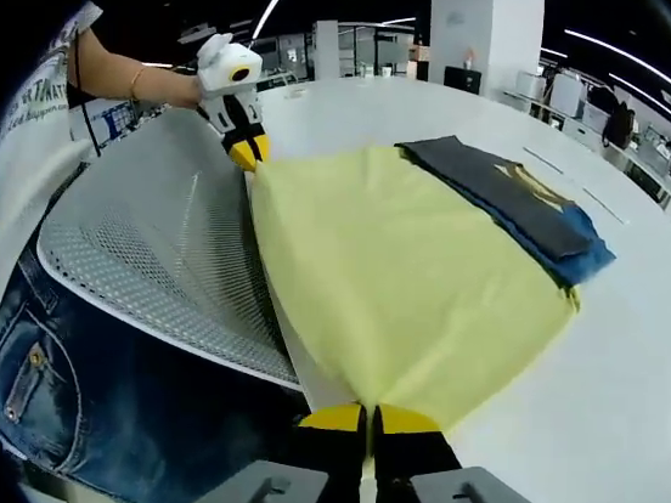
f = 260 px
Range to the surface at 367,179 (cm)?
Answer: 30.4
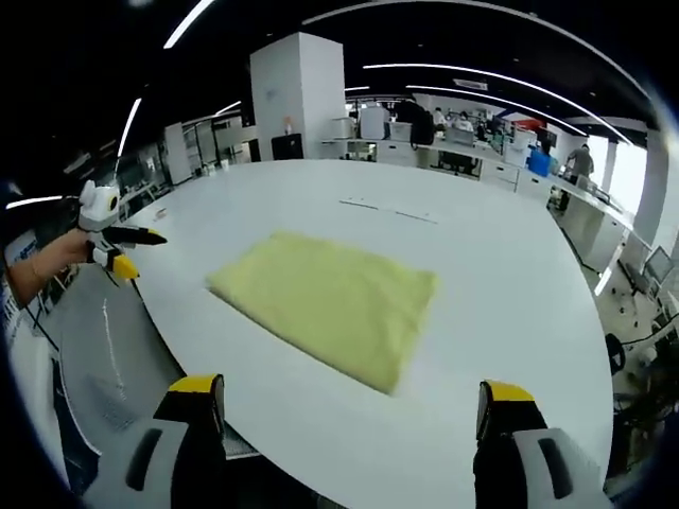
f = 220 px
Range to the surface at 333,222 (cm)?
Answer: 53.4
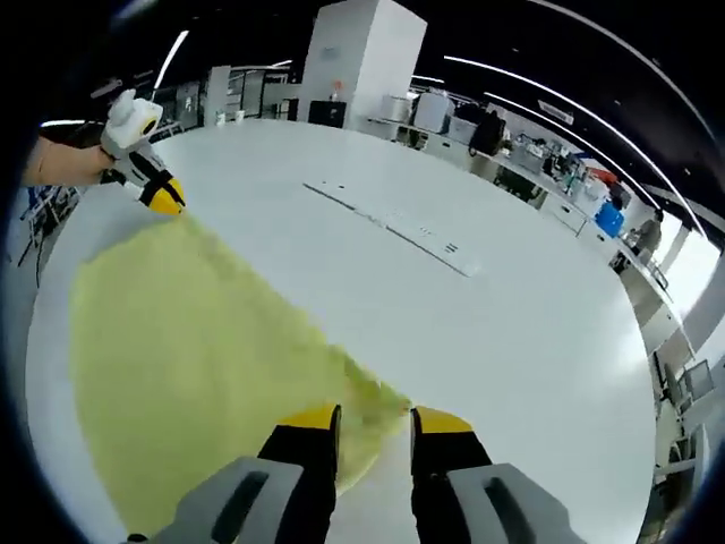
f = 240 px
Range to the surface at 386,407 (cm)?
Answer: 13.5
